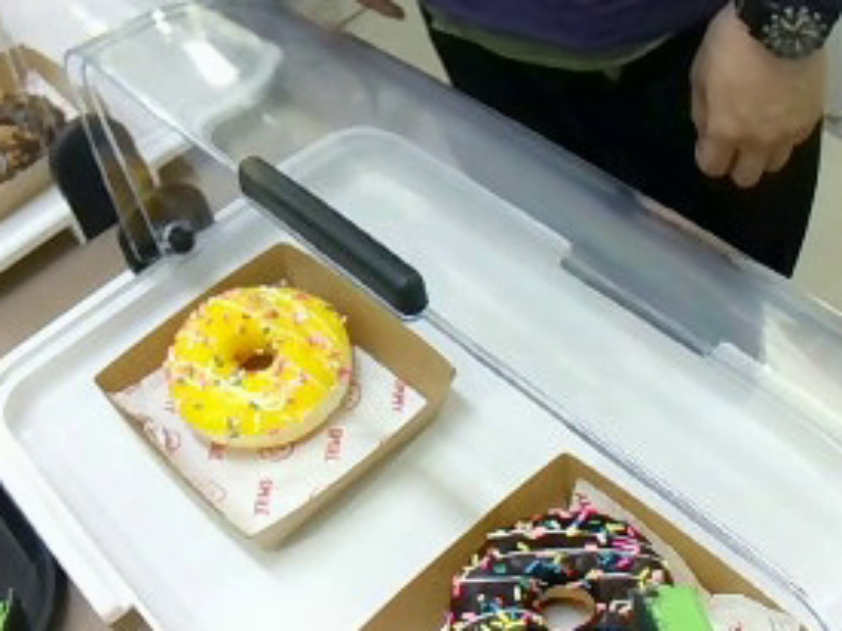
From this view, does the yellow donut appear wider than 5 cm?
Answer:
yep
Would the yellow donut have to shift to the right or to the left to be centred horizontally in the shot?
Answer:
right
